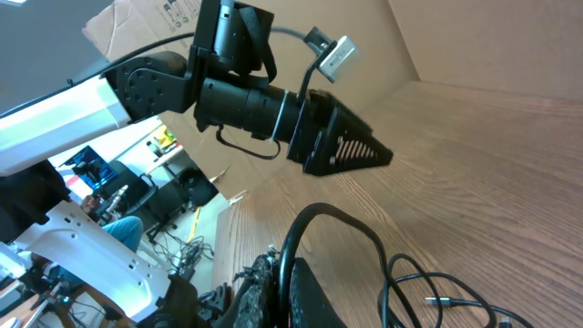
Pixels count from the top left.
Query: In terms of depth, which comes first from the camera: the point at <249, 304> or the point at <492, 298>? Answer in a sentence.
Result: The point at <249, 304> is in front.
Query: Is the point at <296, 261> in front of the point at <463, 117>, as seen from the camera?
Result: yes
Query: Which one is more in the foreground, the point at <560, 206> or the point at <26, 87>? Answer in a sentence.
Result: The point at <560, 206> sits closer.
Query: Along the viewing direction, how far away is the point at <123, 169>? Tell me briefly.
Result: About 340.2 cm from the camera.
Query: Work out how far the point at <560, 206> is from the point at <492, 298>. Tell me briefly.
Result: Looks like 16.0 cm.
